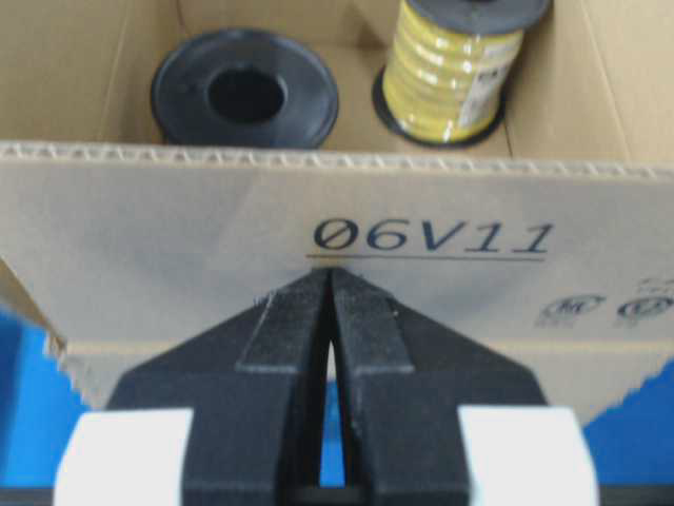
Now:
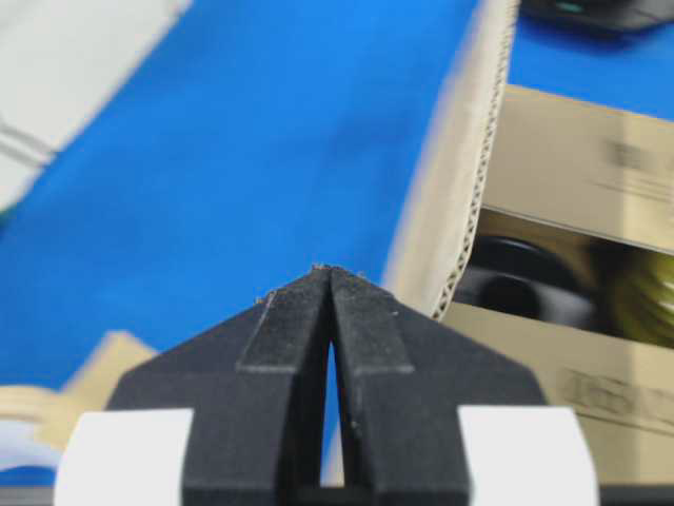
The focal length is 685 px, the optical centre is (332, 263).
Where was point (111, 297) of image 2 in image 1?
out of view
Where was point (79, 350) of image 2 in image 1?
out of view
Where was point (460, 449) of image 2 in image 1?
on the gripper
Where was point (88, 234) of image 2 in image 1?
out of view
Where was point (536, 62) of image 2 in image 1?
out of view
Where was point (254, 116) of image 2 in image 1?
out of view
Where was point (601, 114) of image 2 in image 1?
out of view
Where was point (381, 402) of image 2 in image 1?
on the gripper
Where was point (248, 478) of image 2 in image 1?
on the gripper
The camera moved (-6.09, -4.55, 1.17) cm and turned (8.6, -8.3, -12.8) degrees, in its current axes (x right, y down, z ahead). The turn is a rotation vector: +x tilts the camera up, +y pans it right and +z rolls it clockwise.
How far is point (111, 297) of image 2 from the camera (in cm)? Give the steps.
Same point in image 1: out of view, so can't triangulate
Depth ≈ 38.5 cm
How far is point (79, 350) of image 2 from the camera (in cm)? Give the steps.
Same point in image 1: out of view, so can't triangulate
Depth ≈ 36.3 cm
